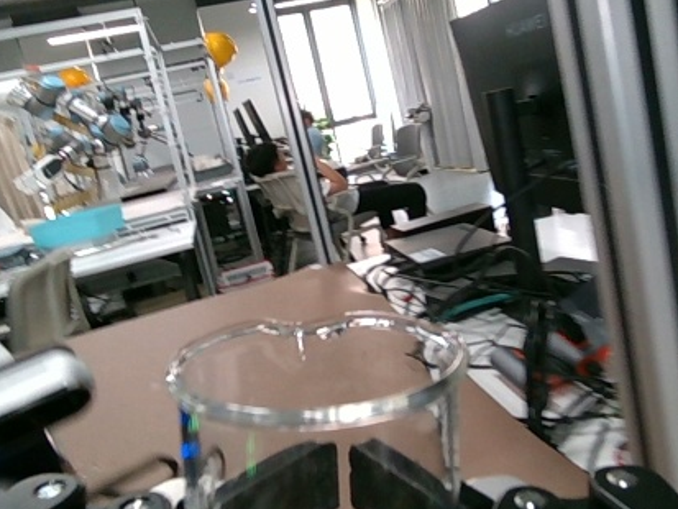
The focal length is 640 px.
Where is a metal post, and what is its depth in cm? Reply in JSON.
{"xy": [611, 2], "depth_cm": 26.9}
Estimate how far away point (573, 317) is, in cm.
76.1
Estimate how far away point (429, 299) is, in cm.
102.4
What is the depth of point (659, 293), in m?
0.29
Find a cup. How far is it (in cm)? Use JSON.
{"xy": [324, 426], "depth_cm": 9.5}
